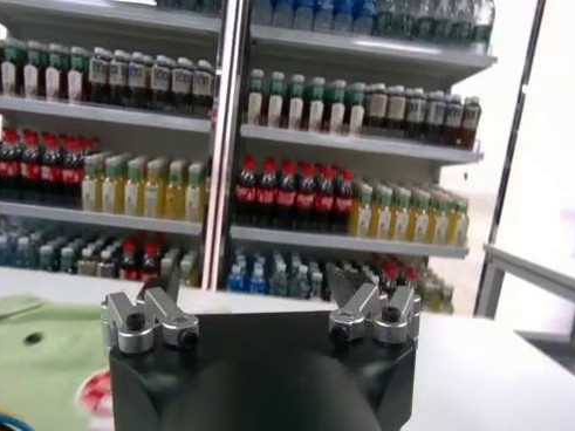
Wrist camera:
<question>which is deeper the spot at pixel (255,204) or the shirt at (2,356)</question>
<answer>The spot at pixel (255,204), I'd say.</answer>
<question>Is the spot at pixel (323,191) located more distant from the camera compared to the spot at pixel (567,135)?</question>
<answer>No.</answer>
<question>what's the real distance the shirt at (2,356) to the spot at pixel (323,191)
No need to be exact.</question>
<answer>Looks like 1.2m.</answer>
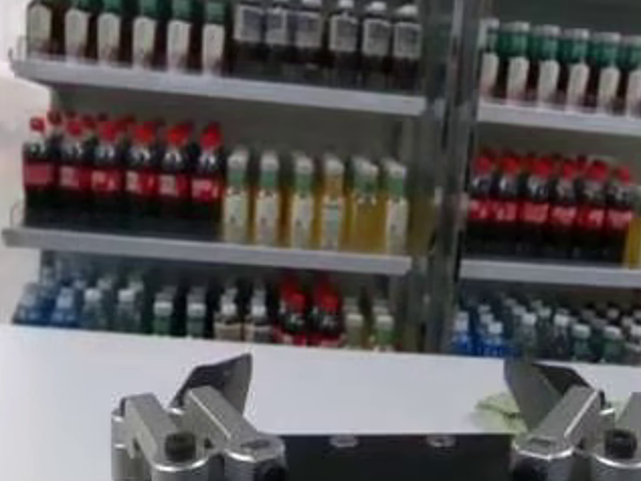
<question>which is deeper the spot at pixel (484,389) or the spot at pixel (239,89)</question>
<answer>The spot at pixel (239,89), I'd say.</answer>
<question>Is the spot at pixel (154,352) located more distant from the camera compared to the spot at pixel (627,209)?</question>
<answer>No.</answer>
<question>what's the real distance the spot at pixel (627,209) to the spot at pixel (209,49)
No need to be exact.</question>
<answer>Looks like 1.0m.</answer>
